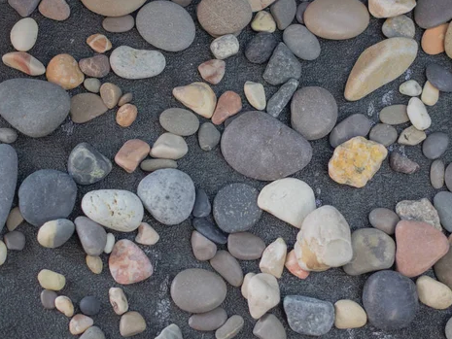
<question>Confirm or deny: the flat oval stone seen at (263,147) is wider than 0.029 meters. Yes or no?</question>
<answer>yes</answer>
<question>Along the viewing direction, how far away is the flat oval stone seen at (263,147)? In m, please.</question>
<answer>The depth is 0.637 meters.</answer>
